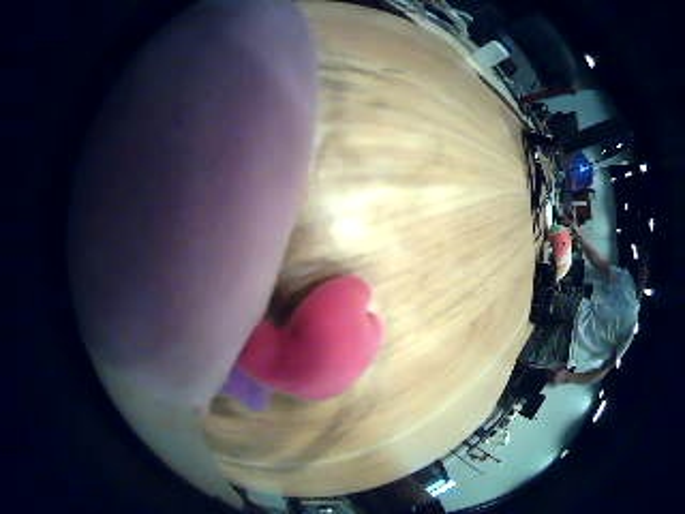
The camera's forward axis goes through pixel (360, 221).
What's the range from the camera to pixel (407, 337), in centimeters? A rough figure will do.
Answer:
6
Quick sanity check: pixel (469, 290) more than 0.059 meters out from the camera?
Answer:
yes
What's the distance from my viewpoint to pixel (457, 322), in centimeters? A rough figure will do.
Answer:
7
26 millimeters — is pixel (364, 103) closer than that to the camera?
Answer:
no
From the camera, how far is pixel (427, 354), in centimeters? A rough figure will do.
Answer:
7
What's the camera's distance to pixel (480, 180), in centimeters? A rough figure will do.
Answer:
8
